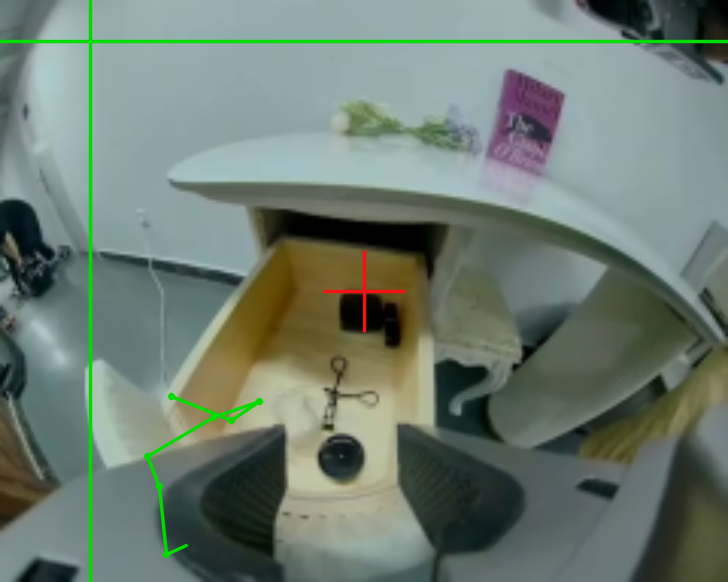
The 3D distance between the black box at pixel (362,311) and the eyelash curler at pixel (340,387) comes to 0.125 m.
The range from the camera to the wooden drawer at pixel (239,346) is 0.231 m.
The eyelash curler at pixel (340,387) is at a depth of 0.259 m.
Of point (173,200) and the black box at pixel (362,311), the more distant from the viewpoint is point (173,200).
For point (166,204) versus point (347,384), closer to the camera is point (347,384).
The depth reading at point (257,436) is 0.068 m.
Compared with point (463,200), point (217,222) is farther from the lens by 0.770 m.
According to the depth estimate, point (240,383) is 0.238 m from the camera.
